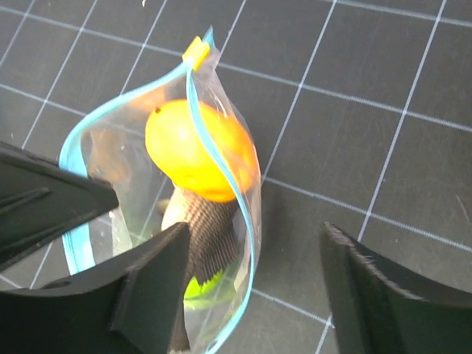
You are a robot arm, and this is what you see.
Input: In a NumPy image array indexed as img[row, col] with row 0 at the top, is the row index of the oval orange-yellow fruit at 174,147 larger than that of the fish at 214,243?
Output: no
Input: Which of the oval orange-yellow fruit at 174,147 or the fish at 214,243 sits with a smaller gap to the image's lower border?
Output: the fish
